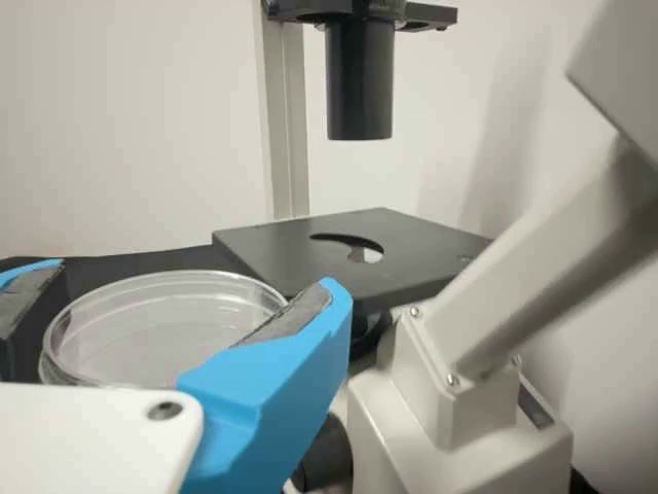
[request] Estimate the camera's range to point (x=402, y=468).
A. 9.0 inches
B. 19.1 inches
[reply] A
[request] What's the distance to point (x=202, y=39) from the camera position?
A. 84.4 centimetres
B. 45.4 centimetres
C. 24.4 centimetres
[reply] A
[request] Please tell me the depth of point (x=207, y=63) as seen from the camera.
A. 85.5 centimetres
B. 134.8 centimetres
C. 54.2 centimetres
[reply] A
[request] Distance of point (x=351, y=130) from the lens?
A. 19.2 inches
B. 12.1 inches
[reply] B
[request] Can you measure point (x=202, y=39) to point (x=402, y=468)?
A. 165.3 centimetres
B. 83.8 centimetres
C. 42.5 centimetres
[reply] B
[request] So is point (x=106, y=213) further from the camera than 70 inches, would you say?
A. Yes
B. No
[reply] B
